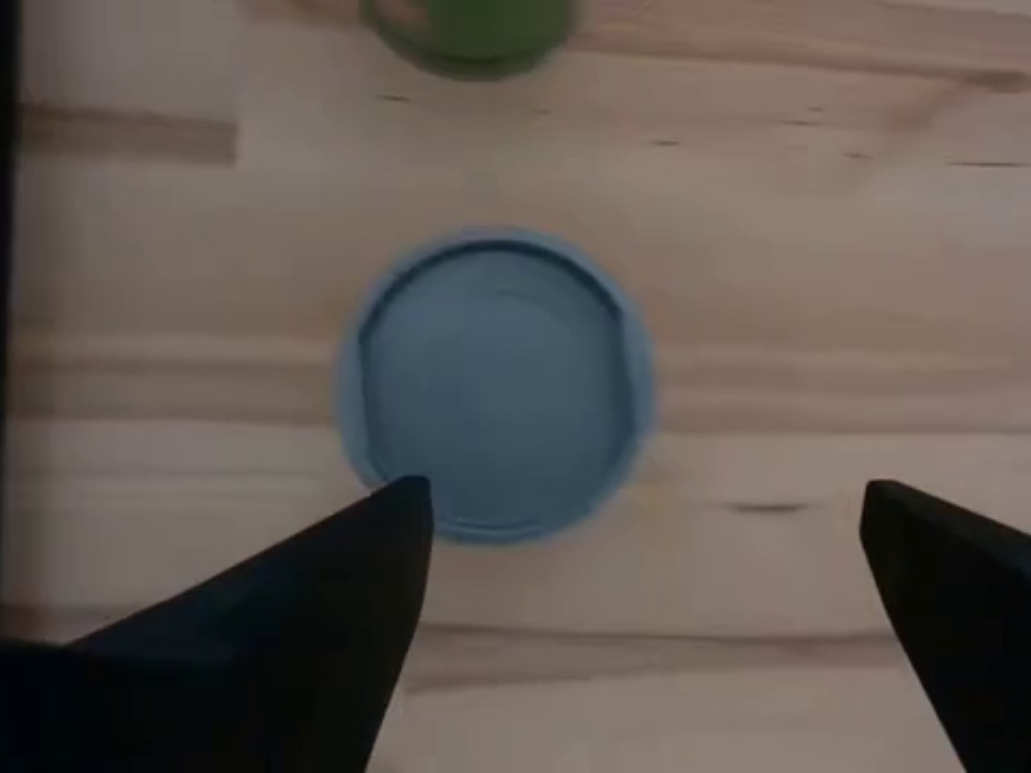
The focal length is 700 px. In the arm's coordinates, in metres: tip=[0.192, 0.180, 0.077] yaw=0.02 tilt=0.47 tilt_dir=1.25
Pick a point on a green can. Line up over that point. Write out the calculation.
Green can: at (469, 39)
Where the gripper would land: (612, 500)
Error right in the image ≈ -0.033 m
Error up in the image ≈ 0.121 m
Image right, in the arm's axes = (cos(yaw), sin(yaw)) = (cos(0.02), sin(0.02)) = (1.000, 0.020)
Image up, in the arm's axes = (-sin(yaw), cos(yaw)) = (-0.020, 1.000)
Move = error right · image right + error up · image up = -0.033 · (1.000, 0.020) + 0.121 · (-0.020, 1.000) = (-0.035, 0.120) m
New position = tip + move = (0.192, 0.180) + (-0.035, 0.120) = (0.157, 0.300) m
Length of the move = √((-0.035)² + 0.120²) = 0.125 m
Lined up before moving (within 0.02 m)? 0.125 ≥ 0.02, so no
